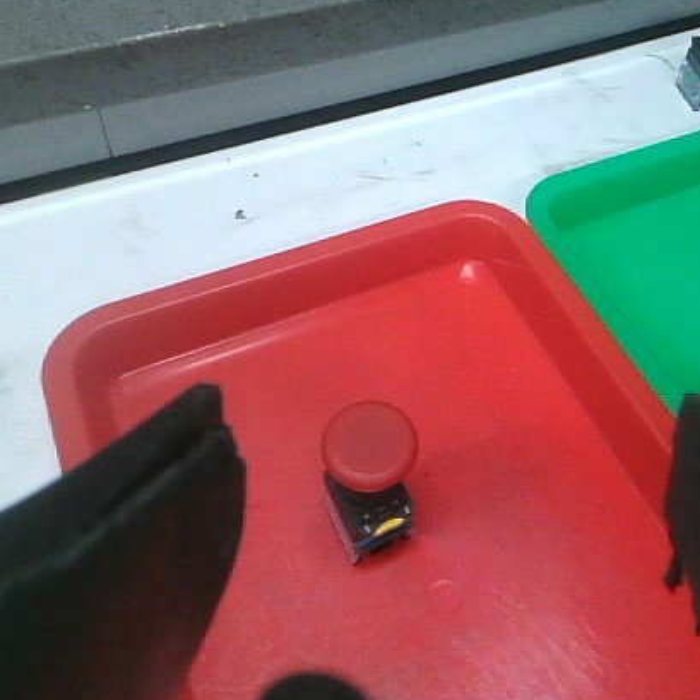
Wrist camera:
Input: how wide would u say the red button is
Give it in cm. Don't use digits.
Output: Four centimetres.
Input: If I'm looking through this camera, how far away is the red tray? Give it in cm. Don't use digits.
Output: Thirty-seven centimetres.
